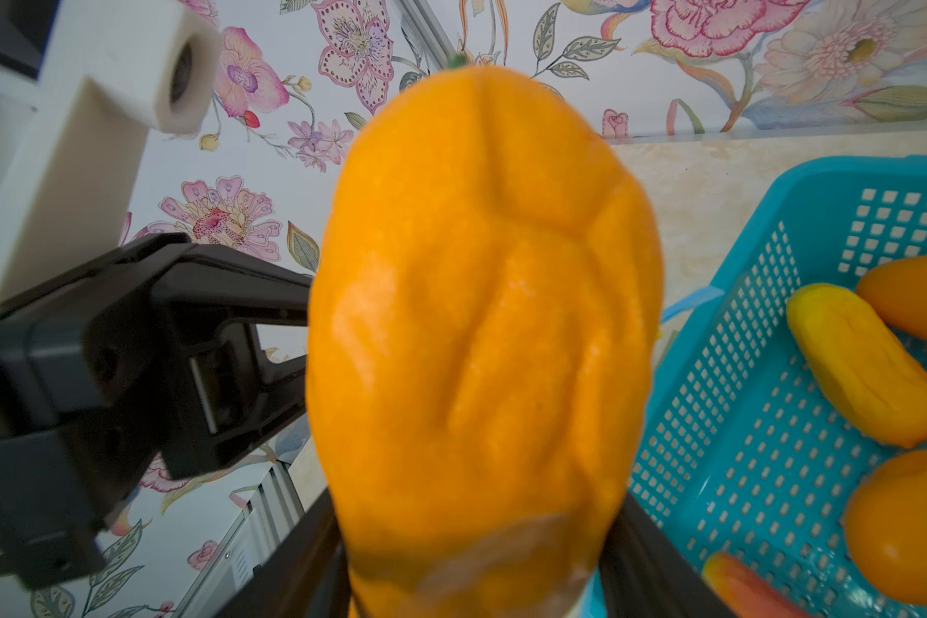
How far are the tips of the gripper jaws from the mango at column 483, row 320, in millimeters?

Around 59 mm to the mango at column 483, row 320.

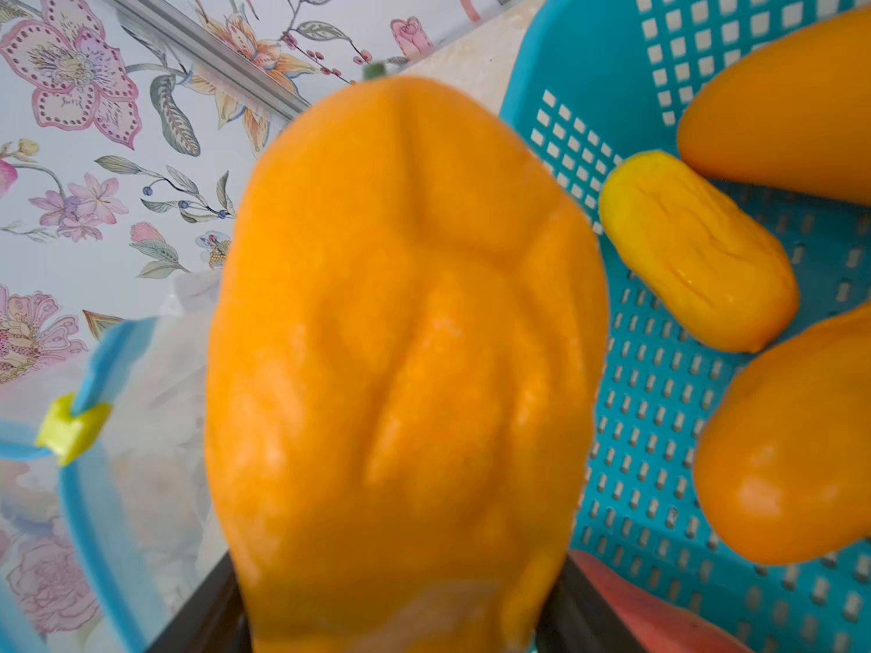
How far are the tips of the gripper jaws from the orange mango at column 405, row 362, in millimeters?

Around 59 mm to the orange mango at column 405, row 362.

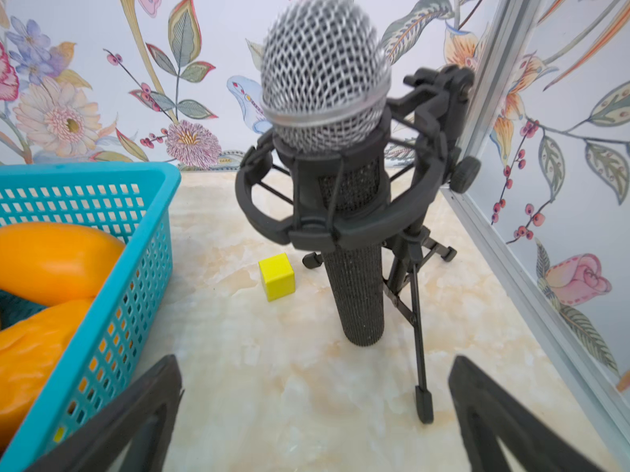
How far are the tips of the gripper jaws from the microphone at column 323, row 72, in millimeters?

Around 98 mm to the microphone at column 323, row 72.

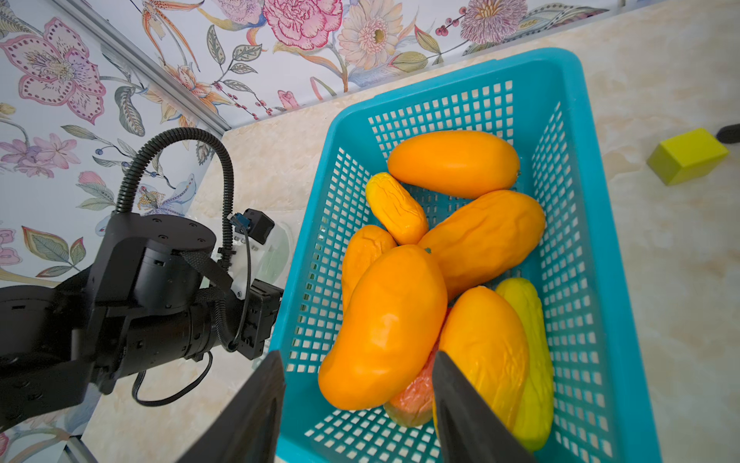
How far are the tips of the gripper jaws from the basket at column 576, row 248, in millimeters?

Around 183 mm to the basket at column 576, row 248.

